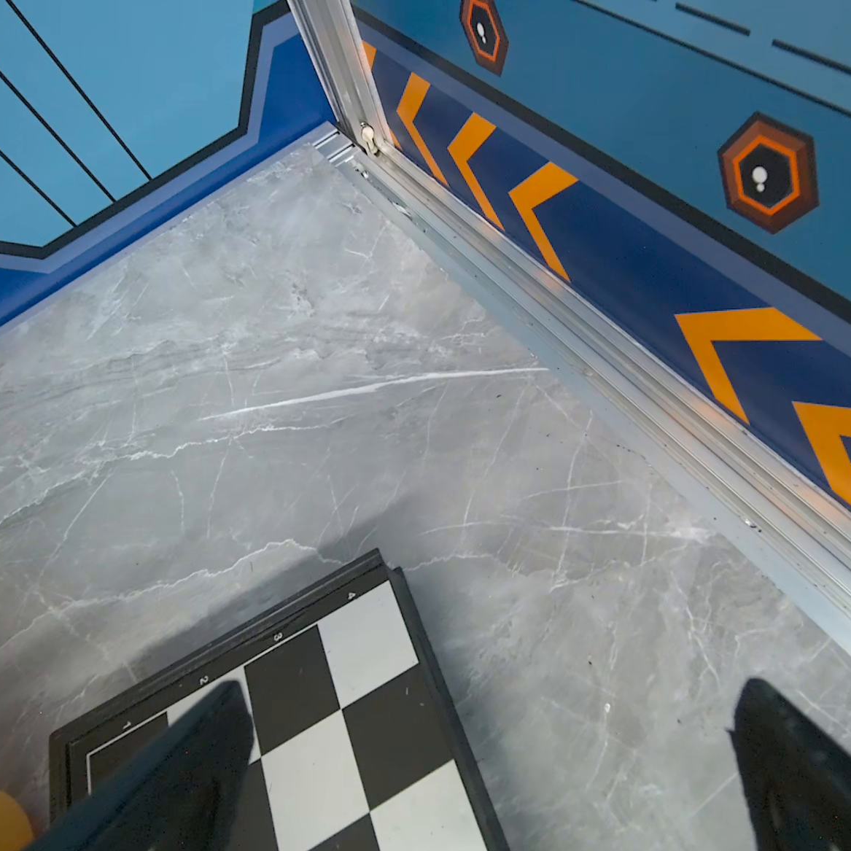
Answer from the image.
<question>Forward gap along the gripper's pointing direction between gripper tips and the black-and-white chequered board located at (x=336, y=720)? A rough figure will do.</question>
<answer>3 inches.</answer>
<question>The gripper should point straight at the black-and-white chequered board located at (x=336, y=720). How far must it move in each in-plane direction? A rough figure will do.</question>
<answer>Left by 3 inches, down by 4 inches.</answer>
